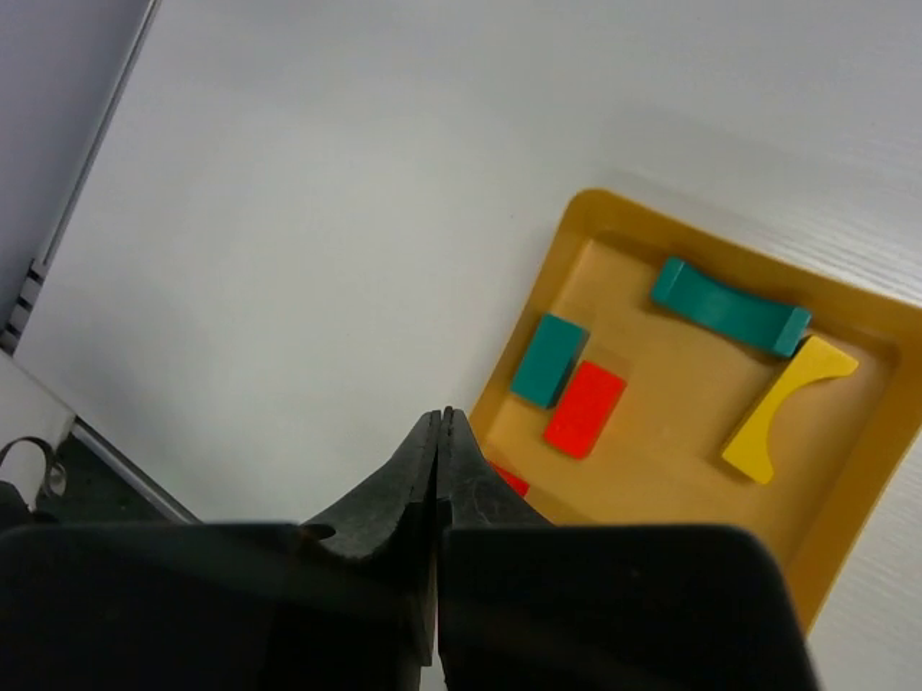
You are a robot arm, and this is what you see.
left or right of the jaws: the yellow arch at x=752, y=449
=> Right
What is the remaining forward travel for the fingers to reach the yellow arch at x=752, y=449?
=> 64mm
Is the teal cube within a radius of 260mm around the gripper fingertips? Yes or no?
=> Yes
Would you say the teal arch at x=726, y=305 is less than 400mm from the gripper's fingertips? Yes or no?
=> Yes
